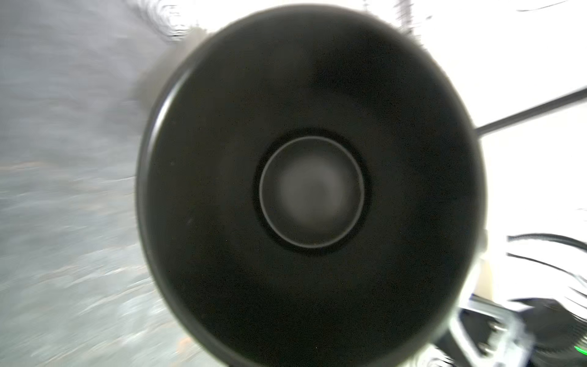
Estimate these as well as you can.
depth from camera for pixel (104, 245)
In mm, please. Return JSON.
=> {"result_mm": 207}
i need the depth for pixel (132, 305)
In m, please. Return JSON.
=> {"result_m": 0.212}
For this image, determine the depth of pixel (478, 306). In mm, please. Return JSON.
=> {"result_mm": 193}
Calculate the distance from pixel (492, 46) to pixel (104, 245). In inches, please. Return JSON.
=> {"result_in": 31.7}
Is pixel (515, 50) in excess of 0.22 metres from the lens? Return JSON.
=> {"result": true}
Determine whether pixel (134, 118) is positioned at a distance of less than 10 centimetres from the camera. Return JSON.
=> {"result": false}
